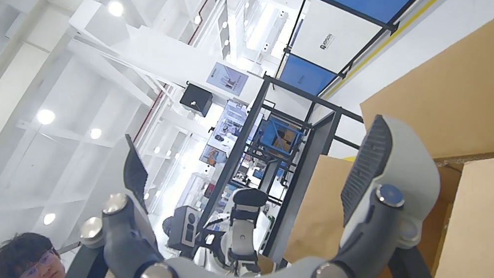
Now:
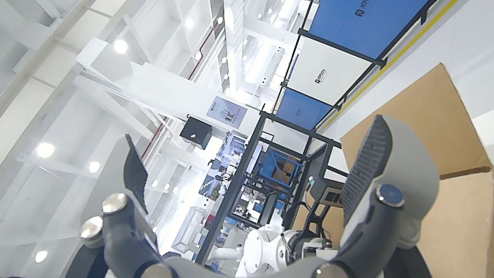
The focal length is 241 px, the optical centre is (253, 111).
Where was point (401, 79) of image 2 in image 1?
[412, 45]
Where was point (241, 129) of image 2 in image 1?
[242, 96]
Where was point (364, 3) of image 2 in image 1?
out of view
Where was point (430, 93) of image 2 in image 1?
out of view
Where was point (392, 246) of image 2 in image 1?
on the gripper
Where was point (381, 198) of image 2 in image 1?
on the gripper
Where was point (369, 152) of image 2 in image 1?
on the gripper
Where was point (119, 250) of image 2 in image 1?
on the gripper
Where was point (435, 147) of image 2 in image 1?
out of view
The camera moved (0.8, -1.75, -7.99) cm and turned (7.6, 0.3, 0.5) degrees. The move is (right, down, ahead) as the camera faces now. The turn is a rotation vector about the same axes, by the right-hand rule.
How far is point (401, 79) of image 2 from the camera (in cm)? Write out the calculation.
In image 1: (412, 45)
Lens distortion: too large to triangulate
Estimated depth ≈ 223.9 cm
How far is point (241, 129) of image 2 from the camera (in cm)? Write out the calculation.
In image 1: (242, 96)
Lens distortion: small
Without the rotation = (242, 96) rotated by (-7.6, -0.3, -0.5) degrees = (241, 128)
Parallax in y = 128 - 129 = -1 px, too small to triangulate
Estimated depth ≈ 378.2 cm
